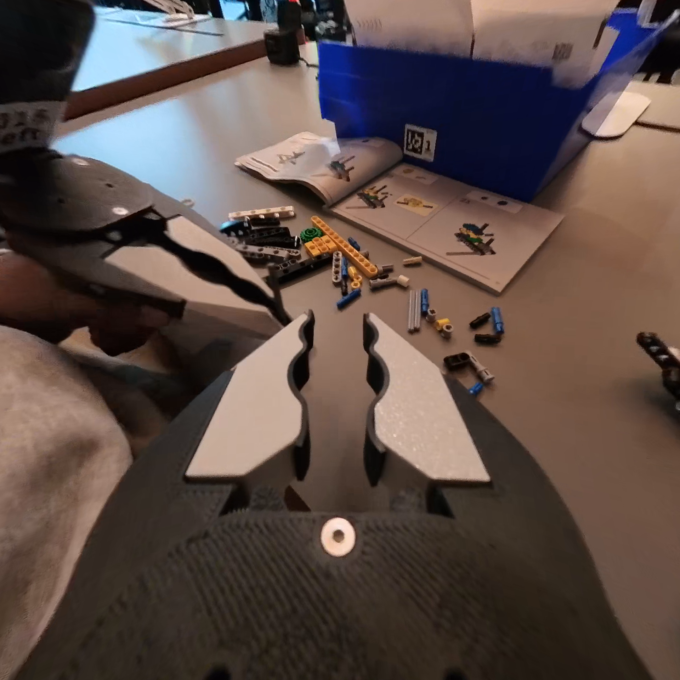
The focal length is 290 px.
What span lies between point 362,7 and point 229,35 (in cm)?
78.3

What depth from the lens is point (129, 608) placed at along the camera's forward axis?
0.042 metres

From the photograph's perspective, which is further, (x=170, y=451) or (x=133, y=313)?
(x=133, y=313)

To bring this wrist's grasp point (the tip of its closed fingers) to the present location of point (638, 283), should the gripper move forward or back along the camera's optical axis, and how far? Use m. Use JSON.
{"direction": "forward", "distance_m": 0.068}

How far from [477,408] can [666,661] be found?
141mm

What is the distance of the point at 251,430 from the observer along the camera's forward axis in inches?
2.90

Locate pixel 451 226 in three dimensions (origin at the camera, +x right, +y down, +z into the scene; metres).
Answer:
(0.106, -0.108, 0.272)

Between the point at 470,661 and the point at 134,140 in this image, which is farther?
the point at 134,140

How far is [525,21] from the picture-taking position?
20.2cm

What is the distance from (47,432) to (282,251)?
20.0 centimetres

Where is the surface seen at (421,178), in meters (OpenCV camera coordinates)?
(0.093, -0.184, 0.324)

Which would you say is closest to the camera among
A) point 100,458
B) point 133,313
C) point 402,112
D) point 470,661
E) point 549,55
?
point 470,661

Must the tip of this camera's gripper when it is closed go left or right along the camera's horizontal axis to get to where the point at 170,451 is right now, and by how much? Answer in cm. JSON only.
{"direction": "left", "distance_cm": 4.1}

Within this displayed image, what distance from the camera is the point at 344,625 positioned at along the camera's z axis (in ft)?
0.133

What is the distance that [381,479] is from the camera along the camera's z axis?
76mm

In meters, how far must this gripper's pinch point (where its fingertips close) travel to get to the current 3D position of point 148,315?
0.109

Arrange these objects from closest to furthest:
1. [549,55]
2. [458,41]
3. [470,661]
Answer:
1. [470,661]
2. [549,55]
3. [458,41]

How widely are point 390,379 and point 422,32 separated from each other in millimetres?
327

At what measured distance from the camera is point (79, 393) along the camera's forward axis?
150mm

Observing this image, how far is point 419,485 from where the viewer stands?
6.5cm

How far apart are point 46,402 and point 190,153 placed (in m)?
0.425

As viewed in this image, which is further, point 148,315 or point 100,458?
point 148,315

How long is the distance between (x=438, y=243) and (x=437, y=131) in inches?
5.32

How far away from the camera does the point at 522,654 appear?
38 millimetres

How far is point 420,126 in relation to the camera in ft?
1.002

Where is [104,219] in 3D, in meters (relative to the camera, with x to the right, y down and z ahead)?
(-0.120, -0.062, 0.146)

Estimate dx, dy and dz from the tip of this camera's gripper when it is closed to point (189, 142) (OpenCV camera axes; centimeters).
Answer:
(-23.4, -29.2, 29.0)
